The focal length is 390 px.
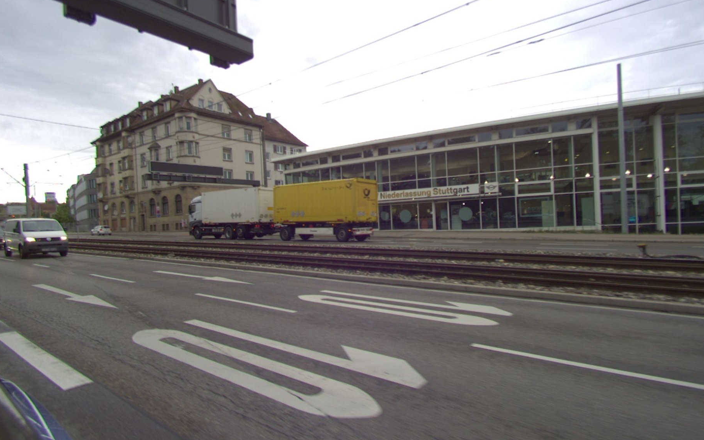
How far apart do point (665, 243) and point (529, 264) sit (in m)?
13.4

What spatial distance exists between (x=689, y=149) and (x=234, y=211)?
93.1 metres

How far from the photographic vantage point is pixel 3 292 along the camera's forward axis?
9268mm

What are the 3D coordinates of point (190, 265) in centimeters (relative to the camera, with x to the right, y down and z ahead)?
(-610, 168, 1445)

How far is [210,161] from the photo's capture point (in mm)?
55032

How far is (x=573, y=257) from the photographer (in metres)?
13.1

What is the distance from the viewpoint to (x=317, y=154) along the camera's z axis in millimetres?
38253

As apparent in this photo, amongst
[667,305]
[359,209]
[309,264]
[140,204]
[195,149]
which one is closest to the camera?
[667,305]

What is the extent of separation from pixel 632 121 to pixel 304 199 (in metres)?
24.1

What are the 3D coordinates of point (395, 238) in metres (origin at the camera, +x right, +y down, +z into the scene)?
(3.30, 1.37, 29.79)

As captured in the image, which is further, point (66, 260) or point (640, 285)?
point (66, 260)

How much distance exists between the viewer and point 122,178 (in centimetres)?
6127

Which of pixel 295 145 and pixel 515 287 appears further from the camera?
pixel 295 145

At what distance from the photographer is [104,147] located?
66.4 meters

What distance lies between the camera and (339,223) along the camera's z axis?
24.7m

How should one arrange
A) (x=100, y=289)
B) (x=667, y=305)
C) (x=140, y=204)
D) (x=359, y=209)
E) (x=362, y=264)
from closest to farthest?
(x=667, y=305) < (x=100, y=289) < (x=362, y=264) < (x=359, y=209) < (x=140, y=204)

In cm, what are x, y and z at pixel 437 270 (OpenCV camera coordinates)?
(239, 136, 1091)

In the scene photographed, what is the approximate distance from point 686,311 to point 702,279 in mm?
3273

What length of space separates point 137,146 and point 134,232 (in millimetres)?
13049

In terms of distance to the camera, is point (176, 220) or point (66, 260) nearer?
point (66, 260)

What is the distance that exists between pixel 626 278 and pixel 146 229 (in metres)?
62.4

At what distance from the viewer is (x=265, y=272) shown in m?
12.0

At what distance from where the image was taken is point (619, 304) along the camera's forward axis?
21.8 ft
